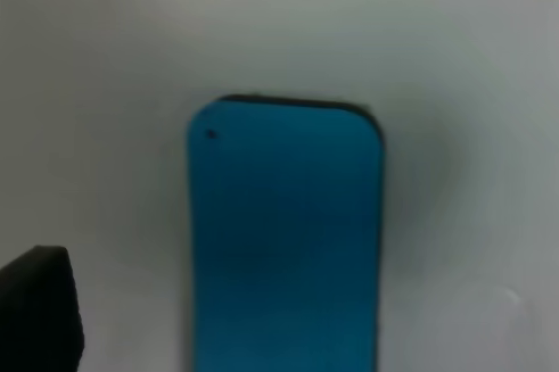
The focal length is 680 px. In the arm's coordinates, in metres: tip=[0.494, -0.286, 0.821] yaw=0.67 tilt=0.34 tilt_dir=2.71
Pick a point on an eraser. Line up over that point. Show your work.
Eraser: pixel (285, 247)
Where the gripper would land: (403, 226)
Gap right in the picture ≈ -0.032 m
Gap up in the picture ≈ -0.005 m
Picture right, in the arm's axes = (cos(yaw), sin(yaw)) = (cos(0.67), sin(0.67)) = (0.784, 0.621)
Picture up, in the arm's axes = (-sin(yaw), cos(yaw)) = (-0.621, 0.784)
Move = gap right × picture right + gap up × picture up = -0.032 × (0.784, 0.621) + (-0.005) × (-0.621, 0.784) = (-0.022, -0.024) m
Target = tip + move = (0.494, -0.286) + (-0.022, -0.024) = (0.472, -0.310) m
Distance to move = √((-0.022)² + (-0.024)²) = 0.033 m
Already lined up (within 0.02 m)? 0.033 ≥ 0.02, so no
